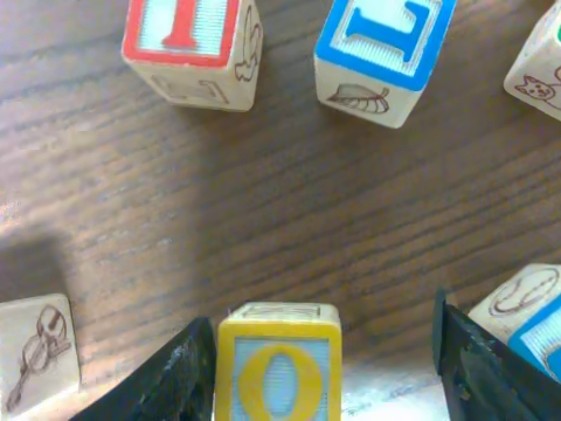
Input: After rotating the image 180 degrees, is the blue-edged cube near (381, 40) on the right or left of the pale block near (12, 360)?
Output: Left
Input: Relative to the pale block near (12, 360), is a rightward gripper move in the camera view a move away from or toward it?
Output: Away from
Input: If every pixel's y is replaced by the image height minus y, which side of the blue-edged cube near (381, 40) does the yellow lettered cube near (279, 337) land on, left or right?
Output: Left
